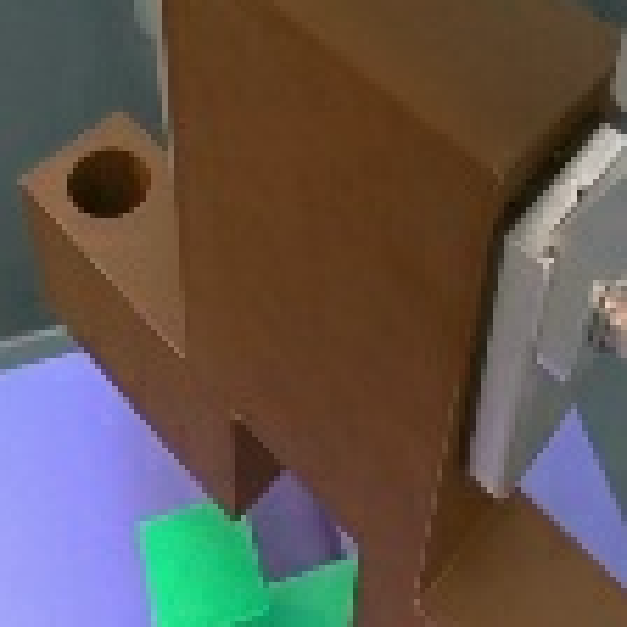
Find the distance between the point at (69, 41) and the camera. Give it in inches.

about 14.6 inches

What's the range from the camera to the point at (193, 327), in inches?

about 6.8 inches

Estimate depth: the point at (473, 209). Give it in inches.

about 4.3 inches

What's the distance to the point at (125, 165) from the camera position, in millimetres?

about 218 millimetres

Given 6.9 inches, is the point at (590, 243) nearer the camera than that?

yes

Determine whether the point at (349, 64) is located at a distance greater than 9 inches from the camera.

no

